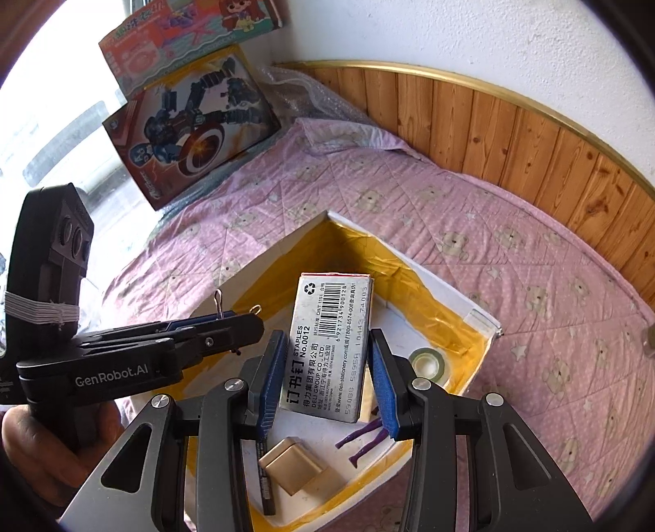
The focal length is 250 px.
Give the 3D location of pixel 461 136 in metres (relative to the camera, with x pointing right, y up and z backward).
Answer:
(0.293, 0.290, -0.425)

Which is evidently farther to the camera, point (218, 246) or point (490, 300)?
point (218, 246)

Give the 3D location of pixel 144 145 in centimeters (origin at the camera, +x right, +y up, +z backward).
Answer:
(-48.0, 33.6, -48.3)

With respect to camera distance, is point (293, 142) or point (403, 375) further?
point (293, 142)

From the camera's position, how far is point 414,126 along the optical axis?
0.497 meters

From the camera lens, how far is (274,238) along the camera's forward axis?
44.3cm

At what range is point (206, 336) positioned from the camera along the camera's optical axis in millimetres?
117

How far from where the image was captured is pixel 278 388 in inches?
3.65

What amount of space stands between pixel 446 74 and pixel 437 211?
0.297 metres

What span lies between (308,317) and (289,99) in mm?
702

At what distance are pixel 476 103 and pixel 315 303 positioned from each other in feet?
1.676

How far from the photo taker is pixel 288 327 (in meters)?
0.338

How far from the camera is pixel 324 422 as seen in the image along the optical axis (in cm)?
25.5

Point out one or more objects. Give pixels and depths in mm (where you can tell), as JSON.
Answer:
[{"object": "blown-out window", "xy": [49, 122]}, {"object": "quilted pink bedspread", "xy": [532, 266], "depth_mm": 326}, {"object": "white box", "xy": [262, 266], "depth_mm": 267}, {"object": "flat cardboard staple box", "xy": [328, 343], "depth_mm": 108}]

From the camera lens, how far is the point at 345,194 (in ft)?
1.605

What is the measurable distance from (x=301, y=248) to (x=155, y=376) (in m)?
0.229

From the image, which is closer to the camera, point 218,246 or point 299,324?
point 299,324

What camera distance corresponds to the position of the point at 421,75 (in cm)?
38.3
